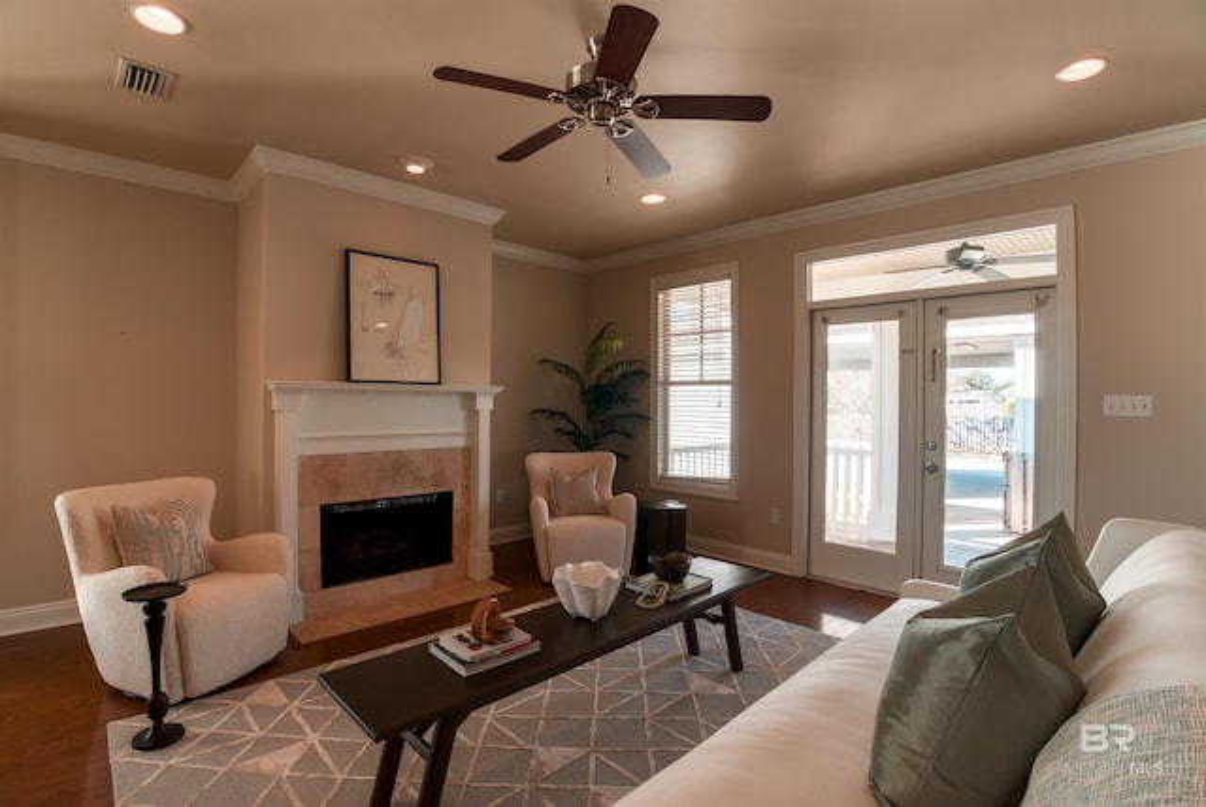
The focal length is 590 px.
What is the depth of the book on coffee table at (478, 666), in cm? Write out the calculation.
Opposite edges: (429, 652), (539, 650)
True size ≈ 35.5 cm
Apparent size = √((539 − 429)² + (652 − 650)²) = 110 px
Distance from the camera = focal length × true size / apparent size = 590 × 35.5 / 110 = 190.4 cm
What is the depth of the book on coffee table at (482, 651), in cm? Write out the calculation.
Opposite edges: (435, 642), (534, 641)
True size ≈ 32.2 cm
Apparent size = √((534 − 435)² + (642 − 641)²) = 99 px
Distance from the camera = focal length × true size / apparent size = 590 × 32.2 / 99 = 191.9 cm
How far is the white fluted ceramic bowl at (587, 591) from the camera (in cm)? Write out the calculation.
Opposite edges: (551, 581), (622, 581)
True size ≈ 27.1 cm
Apparent size = 622 − 551 = 71 px
Distance from the camera = focal length × true size / apparent size = 590 × 27.1 / 71 = 225.2 cm
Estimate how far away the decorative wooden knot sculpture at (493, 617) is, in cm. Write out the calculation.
Opposite edges: (492, 596), (491, 642)
True size ≈ 15.4 cm
Apparent size = √((492 − 491)² + (642 − 596)²) = 46 px
Distance from the camera = focal length × true size / apparent size = 590 × 15.4 / 46 = 197.5 cm
